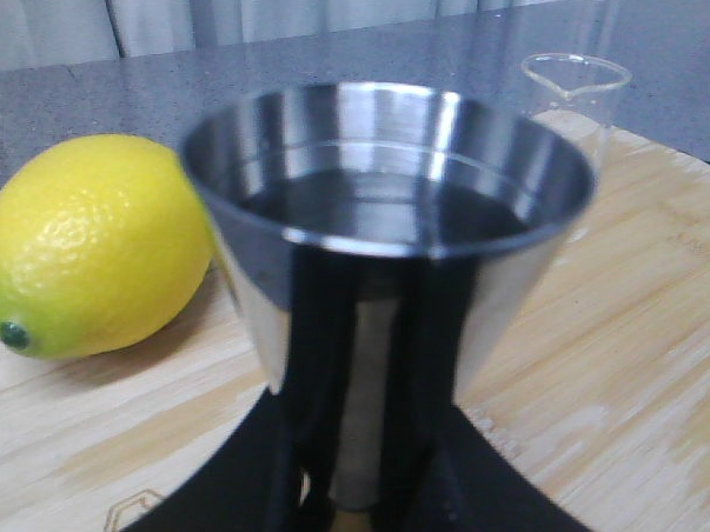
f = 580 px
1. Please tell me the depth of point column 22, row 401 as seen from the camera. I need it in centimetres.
Around 17.9 centimetres.
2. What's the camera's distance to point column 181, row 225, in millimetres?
Around 181 millimetres.
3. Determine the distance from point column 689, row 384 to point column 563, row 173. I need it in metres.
Around 0.154 metres.
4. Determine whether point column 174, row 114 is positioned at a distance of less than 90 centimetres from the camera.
Yes.
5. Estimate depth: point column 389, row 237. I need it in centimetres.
Around 9.4 centimetres.
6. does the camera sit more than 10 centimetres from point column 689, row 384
Yes.
